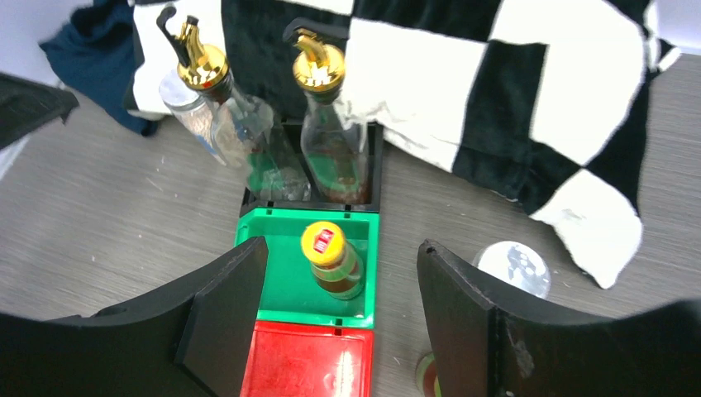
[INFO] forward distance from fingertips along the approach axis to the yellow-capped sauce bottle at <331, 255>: 2.3 inches
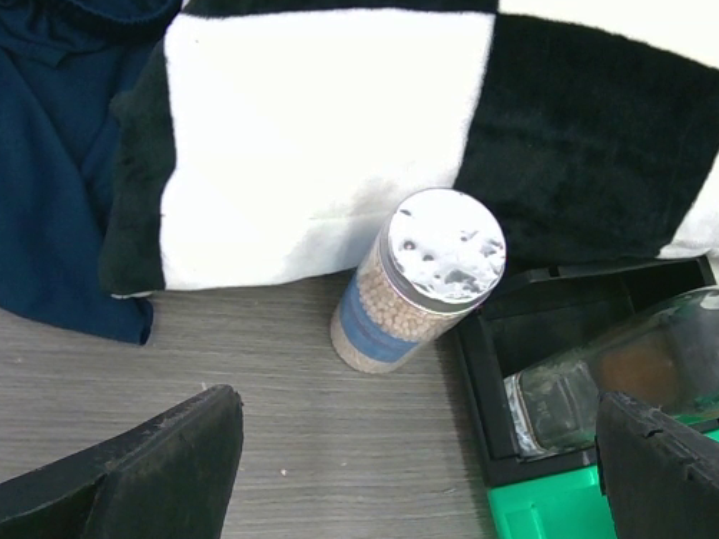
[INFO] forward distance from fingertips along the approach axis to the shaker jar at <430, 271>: 4.3 inches
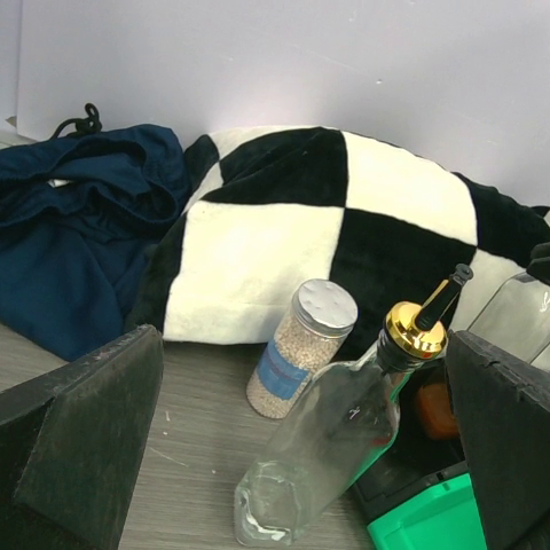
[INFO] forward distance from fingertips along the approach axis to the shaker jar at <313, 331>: 5.9 inches
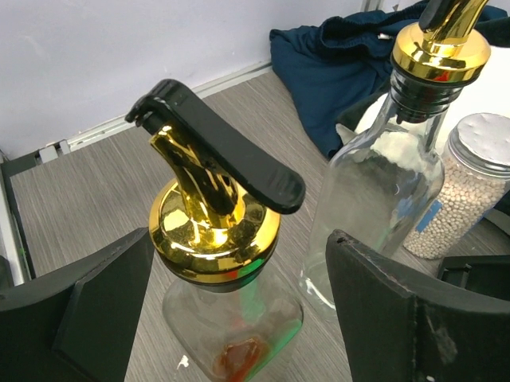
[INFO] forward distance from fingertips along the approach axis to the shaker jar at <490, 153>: 3.9 inches
